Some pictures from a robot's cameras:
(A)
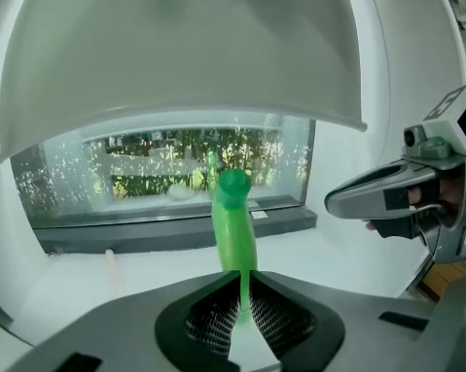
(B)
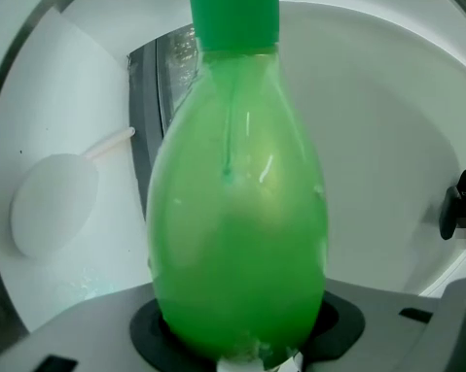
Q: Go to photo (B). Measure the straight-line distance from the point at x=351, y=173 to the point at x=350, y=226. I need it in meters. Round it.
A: The point at x=350, y=226 lies at a distance from the point at x=351, y=173 of about 0.08 m.
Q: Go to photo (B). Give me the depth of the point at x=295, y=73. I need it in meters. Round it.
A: The distance from the camera to the point at x=295, y=73 is 0.20 m.
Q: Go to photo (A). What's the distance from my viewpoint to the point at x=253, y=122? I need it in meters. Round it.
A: The distance from the camera to the point at x=253, y=122 is 0.46 m.
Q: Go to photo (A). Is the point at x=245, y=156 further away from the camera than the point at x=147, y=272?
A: Yes
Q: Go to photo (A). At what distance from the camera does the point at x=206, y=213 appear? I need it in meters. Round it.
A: From where the picture was taken, the point at x=206, y=213 is about 0.39 m away.
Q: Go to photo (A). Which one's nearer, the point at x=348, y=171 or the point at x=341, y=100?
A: Between the point at x=348, y=171 and the point at x=341, y=100, the one that comes first in depth is the point at x=341, y=100.
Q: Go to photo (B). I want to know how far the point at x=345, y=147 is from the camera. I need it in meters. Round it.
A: The distance from the camera to the point at x=345, y=147 comes out to 0.17 m.
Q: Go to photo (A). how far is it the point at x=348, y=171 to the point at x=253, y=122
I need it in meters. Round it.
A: Measured in 3D, the distance from the point at x=348, y=171 to the point at x=253, y=122 is 0.32 m.
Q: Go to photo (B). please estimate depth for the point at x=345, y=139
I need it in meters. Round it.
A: Looking through the camera, the point at x=345, y=139 is about 0.17 m away.
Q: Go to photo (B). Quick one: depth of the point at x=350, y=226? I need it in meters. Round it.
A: Measured from the camera, the point at x=350, y=226 is 0.17 m away.
